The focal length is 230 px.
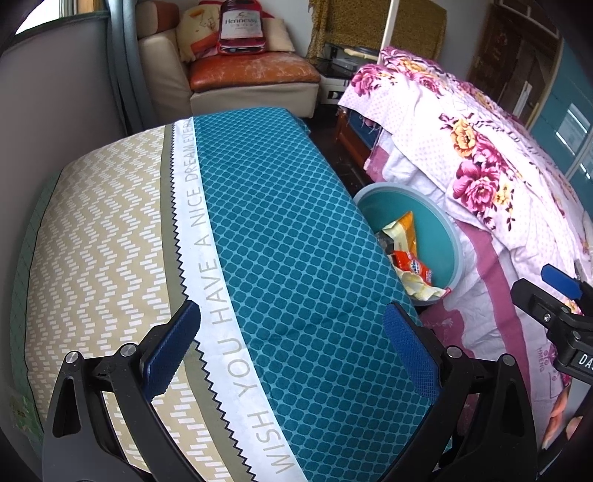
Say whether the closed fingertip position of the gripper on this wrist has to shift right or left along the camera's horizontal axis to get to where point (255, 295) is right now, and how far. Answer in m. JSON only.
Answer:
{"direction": "left", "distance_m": 0.033}

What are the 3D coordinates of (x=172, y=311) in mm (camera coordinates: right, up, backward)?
(-114, -68, -193)

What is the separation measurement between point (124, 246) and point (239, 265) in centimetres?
15.1

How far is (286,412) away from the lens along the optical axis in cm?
15.6

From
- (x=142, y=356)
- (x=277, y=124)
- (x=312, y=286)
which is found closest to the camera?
(x=142, y=356)

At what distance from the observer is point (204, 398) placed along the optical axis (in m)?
0.155

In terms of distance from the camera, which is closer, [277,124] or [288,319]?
[288,319]

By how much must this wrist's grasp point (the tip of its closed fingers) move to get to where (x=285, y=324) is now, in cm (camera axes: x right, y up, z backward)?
(-0.3, -4.1, -6.8)

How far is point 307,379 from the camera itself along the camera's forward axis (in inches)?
6.87

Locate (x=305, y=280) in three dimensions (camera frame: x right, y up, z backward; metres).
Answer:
(0.016, -0.039, -0.226)

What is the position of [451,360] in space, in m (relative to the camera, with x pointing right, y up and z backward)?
(0.059, -0.043, -0.059)

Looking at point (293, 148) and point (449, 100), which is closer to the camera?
point (293, 148)

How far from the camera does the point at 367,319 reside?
208 millimetres

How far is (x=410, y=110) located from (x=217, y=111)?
2.817ft

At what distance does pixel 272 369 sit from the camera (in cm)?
17.7

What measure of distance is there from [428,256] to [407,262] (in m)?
0.111

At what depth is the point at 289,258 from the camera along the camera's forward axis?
239 millimetres

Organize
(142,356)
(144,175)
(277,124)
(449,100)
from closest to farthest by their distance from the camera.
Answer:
(142,356), (144,175), (277,124), (449,100)

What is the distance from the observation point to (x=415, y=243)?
456mm

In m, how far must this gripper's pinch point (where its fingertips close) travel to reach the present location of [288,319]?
0.080

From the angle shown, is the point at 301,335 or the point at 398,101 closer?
the point at 301,335

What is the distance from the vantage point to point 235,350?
18.2 cm

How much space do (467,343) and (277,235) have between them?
0.533 meters

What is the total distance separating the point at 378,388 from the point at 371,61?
174.0 centimetres

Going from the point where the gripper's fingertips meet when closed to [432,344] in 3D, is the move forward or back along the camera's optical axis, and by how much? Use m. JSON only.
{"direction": "back", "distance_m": 0.059}

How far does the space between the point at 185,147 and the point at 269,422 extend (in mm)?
392

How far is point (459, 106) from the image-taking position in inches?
16.54
